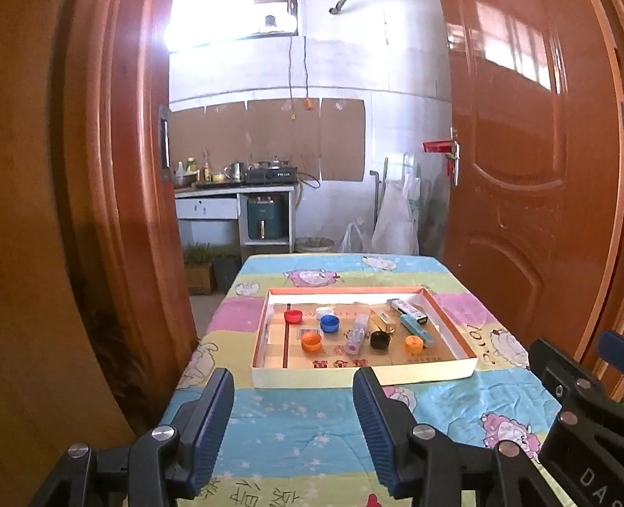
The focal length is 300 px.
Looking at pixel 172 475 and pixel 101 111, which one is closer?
pixel 172 475

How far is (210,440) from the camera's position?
0.073 meters

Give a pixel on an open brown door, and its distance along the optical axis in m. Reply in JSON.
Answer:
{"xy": [518, 176], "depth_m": 0.712}

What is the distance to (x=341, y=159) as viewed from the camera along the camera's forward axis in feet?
7.234

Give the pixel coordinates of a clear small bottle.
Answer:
(358, 333)

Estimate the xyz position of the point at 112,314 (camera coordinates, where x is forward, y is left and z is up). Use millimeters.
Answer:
(265, 214, -58)

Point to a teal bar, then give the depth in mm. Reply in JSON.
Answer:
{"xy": [416, 329], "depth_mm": 438}

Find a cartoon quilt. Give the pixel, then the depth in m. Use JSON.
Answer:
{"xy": [299, 439], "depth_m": 0.262}

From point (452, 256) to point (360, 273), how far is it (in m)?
0.685

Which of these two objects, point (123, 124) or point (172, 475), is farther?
point (123, 124)

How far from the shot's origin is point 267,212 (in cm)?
193.3

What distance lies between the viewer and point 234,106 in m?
2.080

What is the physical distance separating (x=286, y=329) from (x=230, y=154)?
2040 millimetres

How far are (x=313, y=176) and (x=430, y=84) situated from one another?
1.258 m

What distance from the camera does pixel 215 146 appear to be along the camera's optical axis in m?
2.166

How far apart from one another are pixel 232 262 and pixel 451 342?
172.2cm

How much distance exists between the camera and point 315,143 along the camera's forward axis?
7.126ft

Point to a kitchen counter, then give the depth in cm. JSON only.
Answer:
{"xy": [230, 190], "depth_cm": 175.2}

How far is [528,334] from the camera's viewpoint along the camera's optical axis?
653 mm

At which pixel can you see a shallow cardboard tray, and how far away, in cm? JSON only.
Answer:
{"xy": [339, 375], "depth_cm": 33.1}

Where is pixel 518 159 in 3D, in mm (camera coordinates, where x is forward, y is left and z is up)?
(699, -605, 301)

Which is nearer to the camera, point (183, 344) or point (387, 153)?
point (183, 344)

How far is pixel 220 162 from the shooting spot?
2199mm
